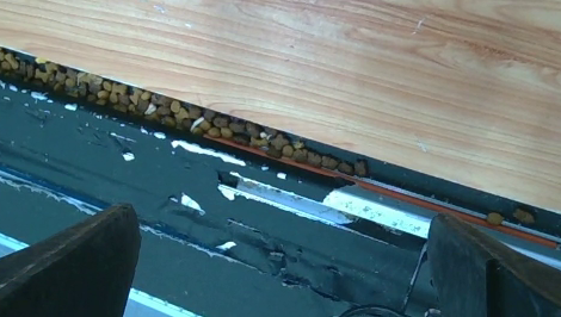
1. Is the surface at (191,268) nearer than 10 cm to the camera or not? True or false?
False
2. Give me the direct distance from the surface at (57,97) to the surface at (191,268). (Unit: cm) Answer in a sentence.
The distance from the surface at (57,97) to the surface at (191,268) is 12.6 cm.
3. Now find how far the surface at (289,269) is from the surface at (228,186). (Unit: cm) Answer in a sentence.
The distance of the surface at (228,186) from the surface at (289,269) is about 5.7 cm.
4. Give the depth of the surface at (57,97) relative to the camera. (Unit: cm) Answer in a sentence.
The camera's distance to the surface at (57,97) comes out to 29.8 cm.
